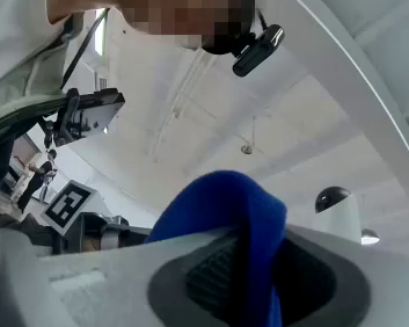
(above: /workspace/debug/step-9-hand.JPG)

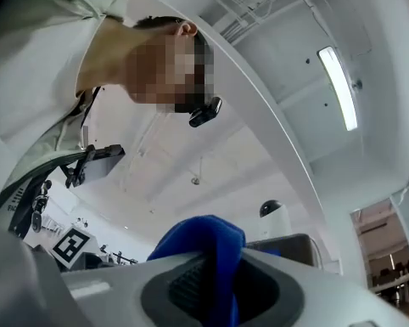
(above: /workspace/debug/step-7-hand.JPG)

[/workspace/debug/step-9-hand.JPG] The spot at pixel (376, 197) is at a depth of 271.9 centimeters.
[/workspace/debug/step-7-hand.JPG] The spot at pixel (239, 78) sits 77.4 centimeters from the camera.
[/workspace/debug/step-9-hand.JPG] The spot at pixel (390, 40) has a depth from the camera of 102.0 centimeters.
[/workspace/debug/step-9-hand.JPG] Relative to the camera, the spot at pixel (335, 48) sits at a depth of 56.0 centimeters.
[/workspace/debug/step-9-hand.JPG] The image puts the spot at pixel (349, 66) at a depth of 58.2 centimeters.
